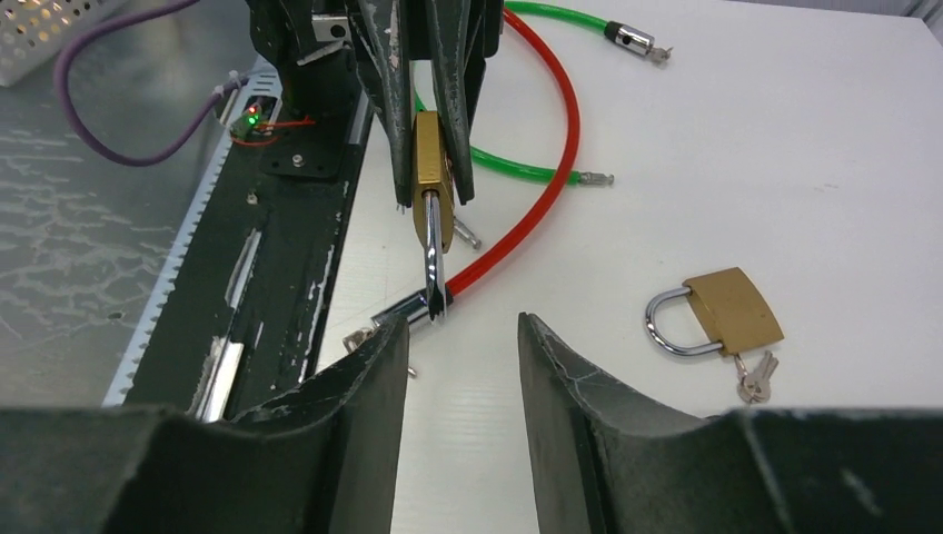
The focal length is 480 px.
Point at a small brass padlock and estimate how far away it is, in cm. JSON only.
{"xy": [725, 299], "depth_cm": 37.5}
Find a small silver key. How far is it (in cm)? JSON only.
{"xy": [754, 389], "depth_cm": 34.9}
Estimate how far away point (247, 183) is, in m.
0.420
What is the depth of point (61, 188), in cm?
40.4
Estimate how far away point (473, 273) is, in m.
0.373
